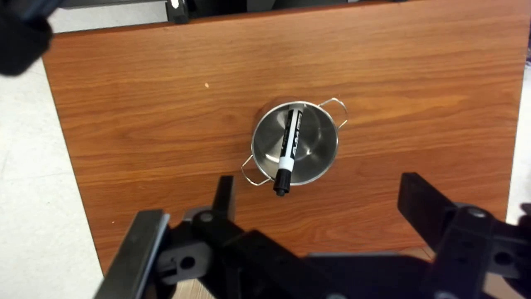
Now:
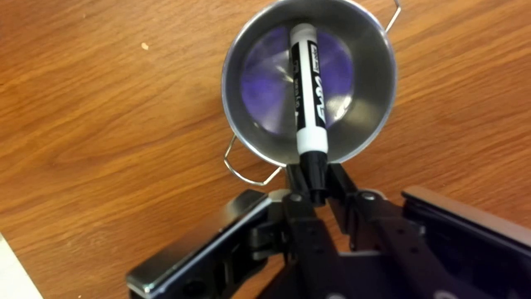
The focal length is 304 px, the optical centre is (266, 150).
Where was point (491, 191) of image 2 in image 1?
[373, 217]
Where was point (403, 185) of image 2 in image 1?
[329, 202]
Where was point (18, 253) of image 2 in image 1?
[81, 185]
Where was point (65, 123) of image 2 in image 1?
[142, 114]
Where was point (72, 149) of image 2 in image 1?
[140, 131]
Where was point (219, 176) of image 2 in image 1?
[226, 171]
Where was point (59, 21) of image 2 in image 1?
[159, 56]
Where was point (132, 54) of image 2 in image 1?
[197, 87]
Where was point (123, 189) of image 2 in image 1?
[164, 163]
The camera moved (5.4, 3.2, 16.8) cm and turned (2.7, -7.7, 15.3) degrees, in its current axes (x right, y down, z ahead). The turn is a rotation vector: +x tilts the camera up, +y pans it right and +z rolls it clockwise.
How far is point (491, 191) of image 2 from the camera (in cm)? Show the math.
Same point in image 1: (373, 217)
Lens distortion: small
Corrected for the turn = (373, 217) rotated by (-2.7, 7.7, -15.3) degrees = (440, 198)
Disparity in x = 440 - 491 = -51 px
Pixels from centre = 440 - 266 = 174 px
Depth = (focal length × move right - pixels from centre × move ahead) / disparity = (304 × 5.4 - 174 × 16.8) / (-51) = (1641.6 - 2923.2) / (-51) = -1281.6 / (-51) = 25.1 cm
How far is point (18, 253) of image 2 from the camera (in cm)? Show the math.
Same point in image 1: (81, 185)
Lens distortion: small
Corrected for the turn = (81, 185) rotated by (-2.7, 7.7, -15.3) degrees = (147, 237)
Disparity in x = 147 - 18 = 129 px
Pixels from centre = 147 - 266 = -119 px
Depth = (focal length × move right - pixels from centre × move ahead) / disparity = (304 × 5.4 - (-119) × 16.8) / 129 = (1641.6 - (-1999.2)) / 129 = 3640.8 / 129 = 28.2 cm
